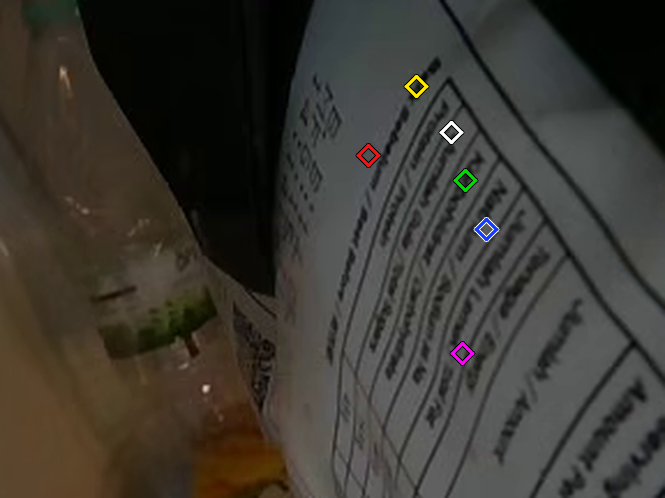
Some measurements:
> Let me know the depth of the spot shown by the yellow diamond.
6.7 cm
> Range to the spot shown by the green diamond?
6.4 cm
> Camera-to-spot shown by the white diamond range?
6.5 cm
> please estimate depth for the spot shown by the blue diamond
6.4 cm
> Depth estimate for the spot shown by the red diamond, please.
7.1 cm
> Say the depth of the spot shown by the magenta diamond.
6.7 cm
